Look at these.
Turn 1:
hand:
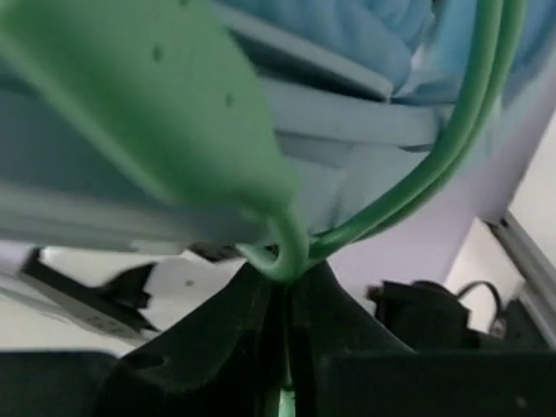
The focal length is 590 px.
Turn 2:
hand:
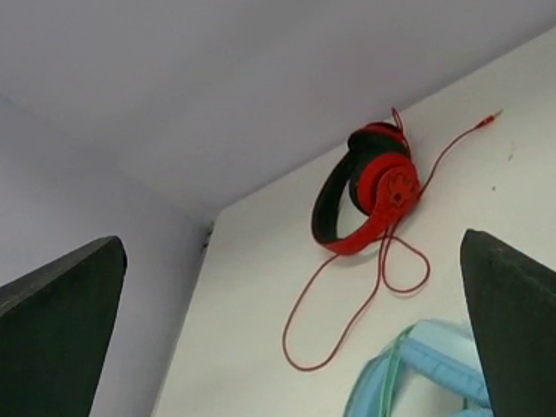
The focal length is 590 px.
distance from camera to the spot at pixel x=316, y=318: 31 in.
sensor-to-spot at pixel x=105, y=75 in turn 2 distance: 38 in.
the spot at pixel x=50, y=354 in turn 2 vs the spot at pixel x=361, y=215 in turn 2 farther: The spot at pixel x=361, y=215 in turn 2.
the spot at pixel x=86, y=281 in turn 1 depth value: 20 in.
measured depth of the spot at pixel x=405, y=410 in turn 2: 24 in.
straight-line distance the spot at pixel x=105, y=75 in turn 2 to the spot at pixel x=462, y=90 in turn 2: 22 in.
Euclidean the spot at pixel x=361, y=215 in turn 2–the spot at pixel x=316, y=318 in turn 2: 6 in.
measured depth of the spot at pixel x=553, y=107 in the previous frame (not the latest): 24 in.
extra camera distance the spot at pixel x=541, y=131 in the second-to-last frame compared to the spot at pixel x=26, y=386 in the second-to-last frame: 24 in.
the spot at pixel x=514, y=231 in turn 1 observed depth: 25 in.
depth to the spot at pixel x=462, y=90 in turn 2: 32 in.
